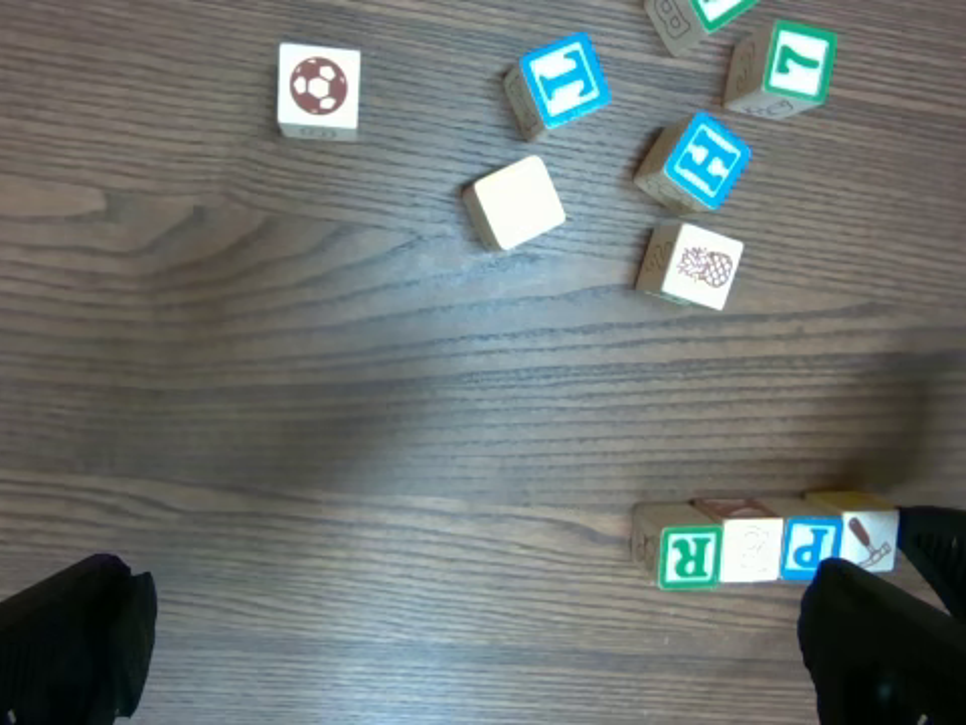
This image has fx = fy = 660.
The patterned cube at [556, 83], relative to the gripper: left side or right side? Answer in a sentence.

Aligning the TCP with the patterned cube at [556, 83] requires a shift to the right.

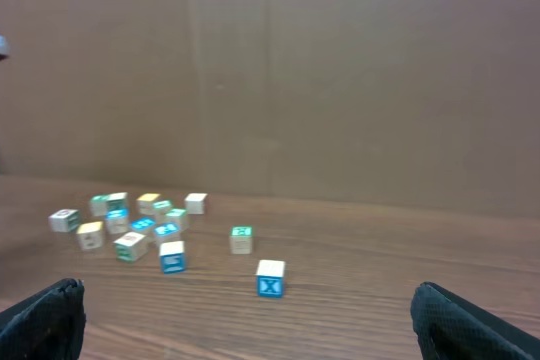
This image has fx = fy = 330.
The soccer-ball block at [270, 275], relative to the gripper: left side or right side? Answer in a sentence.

Aligning the TCP with the soccer-ball block at [270, 275] requires a shift to the right.

